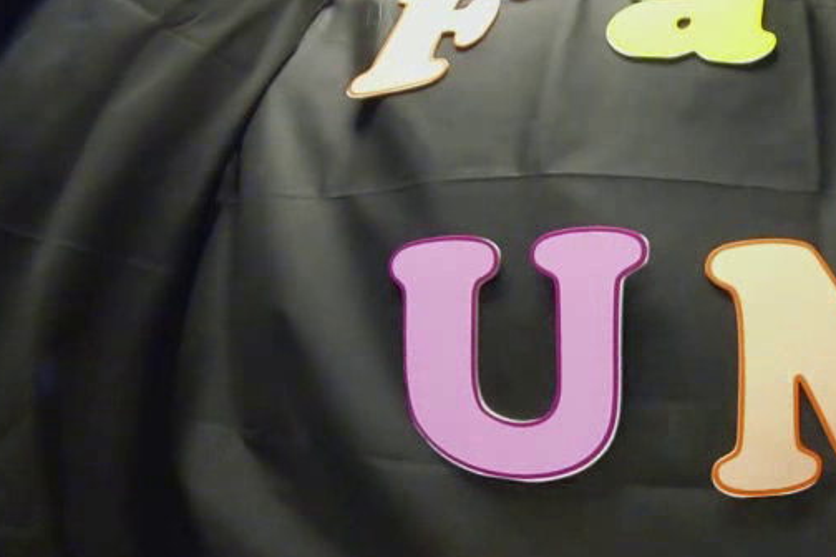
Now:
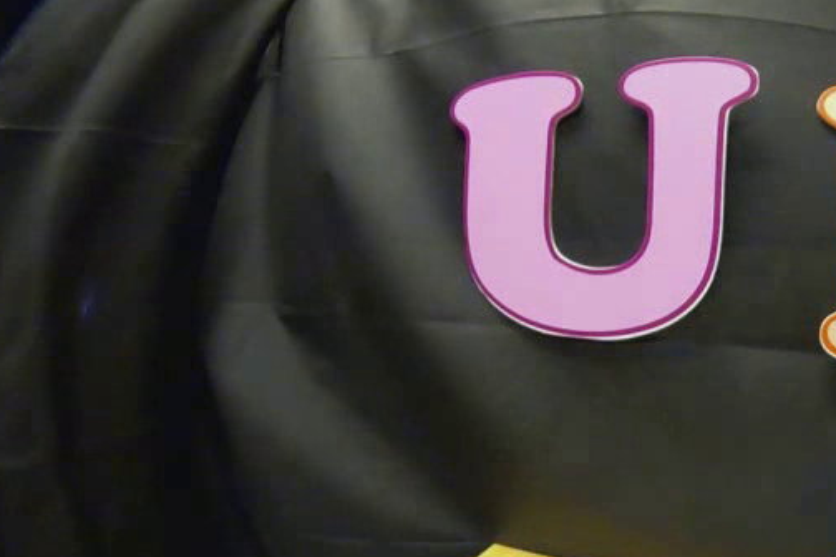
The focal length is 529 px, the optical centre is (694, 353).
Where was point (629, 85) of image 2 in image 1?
[539, 254]
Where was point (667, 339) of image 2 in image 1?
[581, 481]
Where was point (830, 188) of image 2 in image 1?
[718, 343]
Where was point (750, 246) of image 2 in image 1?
[647, 401]
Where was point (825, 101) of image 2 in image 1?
[712, 262]
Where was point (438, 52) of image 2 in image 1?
[378, 202]
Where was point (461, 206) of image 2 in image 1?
[401, 358]
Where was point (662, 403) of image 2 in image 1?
[581, 533]
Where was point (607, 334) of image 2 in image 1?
[530, 476]
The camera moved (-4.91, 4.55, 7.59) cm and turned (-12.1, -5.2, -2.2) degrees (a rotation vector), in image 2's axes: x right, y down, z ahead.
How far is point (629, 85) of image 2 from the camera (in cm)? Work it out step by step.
Match in image 1: (539, 254)
Lens distortion: too large to triangulate
Depth: about 44.8 cm
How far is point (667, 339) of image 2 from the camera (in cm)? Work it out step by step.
Match in image 1: (581, 481)
Lens distortion: too large to triangulate
Depth: about 49.5 cm
